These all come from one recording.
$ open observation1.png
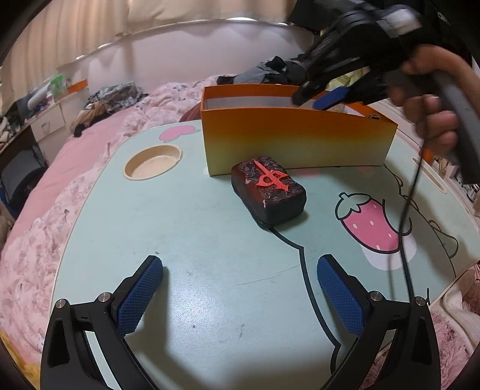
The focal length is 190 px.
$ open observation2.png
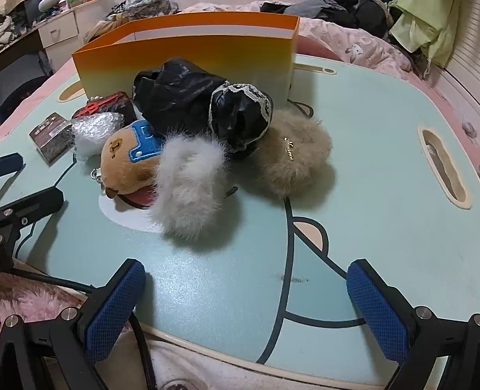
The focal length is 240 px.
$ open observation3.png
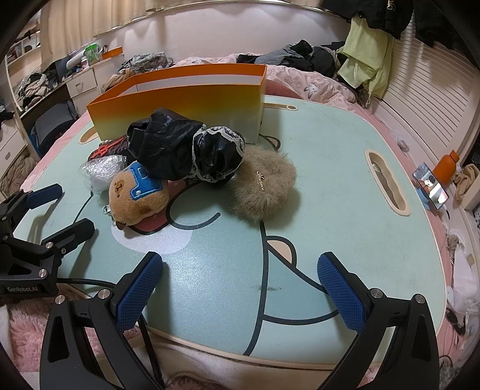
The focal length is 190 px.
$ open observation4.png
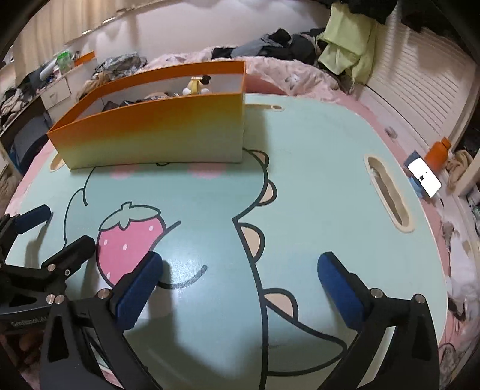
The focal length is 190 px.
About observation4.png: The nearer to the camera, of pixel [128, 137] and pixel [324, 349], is pixel [324, 349].
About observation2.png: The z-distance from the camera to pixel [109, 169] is 12.7 cm.
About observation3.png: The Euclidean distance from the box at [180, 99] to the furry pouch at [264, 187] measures 12.3 cm.
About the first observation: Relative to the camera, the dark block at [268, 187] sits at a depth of 12.7 cm.
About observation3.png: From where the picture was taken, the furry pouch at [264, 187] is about 11.8 cm away.
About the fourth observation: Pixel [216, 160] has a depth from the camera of 16.2 cm.
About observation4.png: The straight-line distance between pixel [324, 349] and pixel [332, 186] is 13.1 cm.
